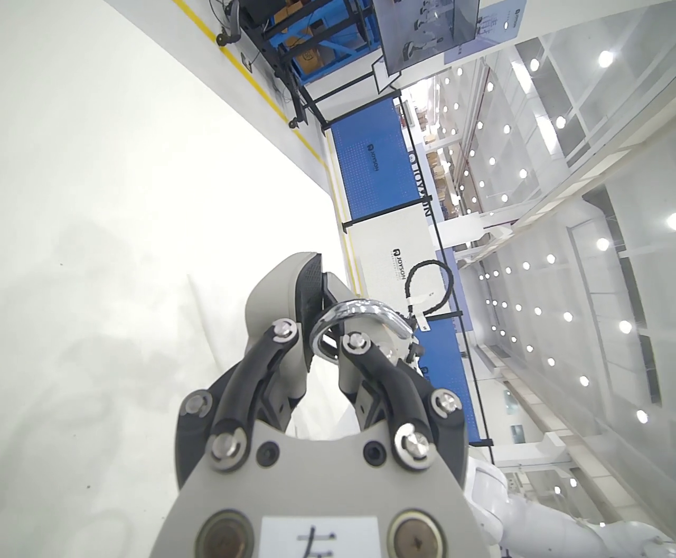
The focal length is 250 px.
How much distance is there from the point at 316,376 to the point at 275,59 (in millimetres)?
2610

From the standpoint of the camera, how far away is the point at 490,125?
17.172ft

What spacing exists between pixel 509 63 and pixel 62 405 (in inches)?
257.41

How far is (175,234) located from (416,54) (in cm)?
285.4

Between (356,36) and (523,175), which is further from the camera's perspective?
(523,175)

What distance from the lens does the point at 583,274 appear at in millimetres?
4016

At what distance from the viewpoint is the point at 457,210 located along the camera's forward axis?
651.0 centimetres

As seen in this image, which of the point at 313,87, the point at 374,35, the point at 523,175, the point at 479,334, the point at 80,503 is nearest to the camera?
the point at 80,503

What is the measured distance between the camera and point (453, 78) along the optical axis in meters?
5.50

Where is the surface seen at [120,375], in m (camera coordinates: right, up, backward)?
(-0.161, -0.075, -0.188)

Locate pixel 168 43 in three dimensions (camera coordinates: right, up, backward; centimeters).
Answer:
(-81.6, 119.8, -118.5)

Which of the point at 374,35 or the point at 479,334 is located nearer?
the point at 374,35

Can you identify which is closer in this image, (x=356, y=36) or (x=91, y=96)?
(x=91, y=96)

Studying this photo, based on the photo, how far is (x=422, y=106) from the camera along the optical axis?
585.0 centimetres

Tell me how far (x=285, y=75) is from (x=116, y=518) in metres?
2.85

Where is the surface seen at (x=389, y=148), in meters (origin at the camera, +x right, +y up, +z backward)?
(0.774, 1.656, -3.184)

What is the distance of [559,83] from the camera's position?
11.680 feet

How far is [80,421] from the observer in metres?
0.16

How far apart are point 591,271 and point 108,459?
5772 millimetres

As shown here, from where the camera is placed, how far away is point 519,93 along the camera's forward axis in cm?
415.5

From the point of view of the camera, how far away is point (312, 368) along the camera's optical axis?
18.53 inches

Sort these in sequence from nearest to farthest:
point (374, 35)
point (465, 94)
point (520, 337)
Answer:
point (374, 35)
point (465, 94)
point (520, 337)

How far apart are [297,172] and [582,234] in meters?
5.47
